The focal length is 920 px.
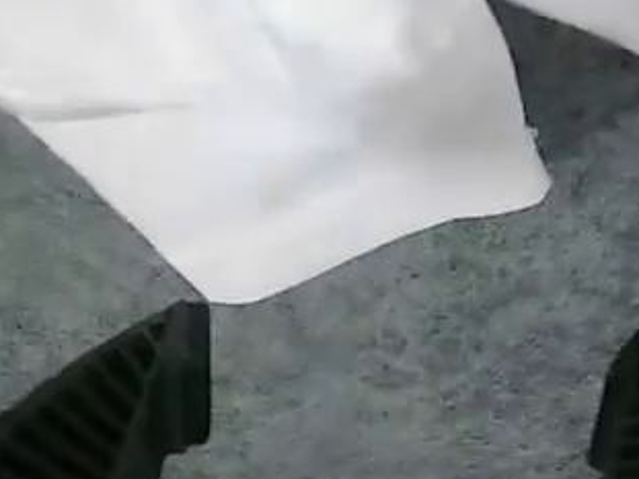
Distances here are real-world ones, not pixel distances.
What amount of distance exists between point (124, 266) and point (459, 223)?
71 millimetres

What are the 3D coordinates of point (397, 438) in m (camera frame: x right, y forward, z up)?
(0.019, 0.227, -0.048)

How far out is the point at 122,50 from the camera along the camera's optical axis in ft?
0.52

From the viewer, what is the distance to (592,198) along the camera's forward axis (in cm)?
17.7

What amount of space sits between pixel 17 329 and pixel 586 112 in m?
0.13

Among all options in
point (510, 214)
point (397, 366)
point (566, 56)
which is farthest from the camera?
point (397, 366)

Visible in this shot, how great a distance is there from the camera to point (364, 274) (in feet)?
0.63

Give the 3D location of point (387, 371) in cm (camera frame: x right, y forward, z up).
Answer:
(1.5, 21.2, -3.0)

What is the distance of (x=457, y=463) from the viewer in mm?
232

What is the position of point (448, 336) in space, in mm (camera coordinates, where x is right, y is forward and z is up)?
(28, 203, -21)

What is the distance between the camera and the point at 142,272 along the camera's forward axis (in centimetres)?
19.7

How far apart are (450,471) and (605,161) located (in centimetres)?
9.7

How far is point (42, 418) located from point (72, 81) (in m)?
0.07

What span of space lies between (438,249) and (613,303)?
0.04m

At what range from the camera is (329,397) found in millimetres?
219

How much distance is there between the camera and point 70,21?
0.15 m

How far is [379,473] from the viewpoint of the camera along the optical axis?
0.24m

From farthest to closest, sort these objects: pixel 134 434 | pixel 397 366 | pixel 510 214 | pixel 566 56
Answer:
pixel 397 366
pixel 510 214
pixel 566 56
pixel 134 434

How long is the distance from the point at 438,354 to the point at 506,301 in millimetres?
21

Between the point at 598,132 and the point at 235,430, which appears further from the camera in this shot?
the point at 235,430

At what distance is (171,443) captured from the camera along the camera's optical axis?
0.12 meters

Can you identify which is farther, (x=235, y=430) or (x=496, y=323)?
(x=235, y=430)

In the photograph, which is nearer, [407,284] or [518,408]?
[407,284]
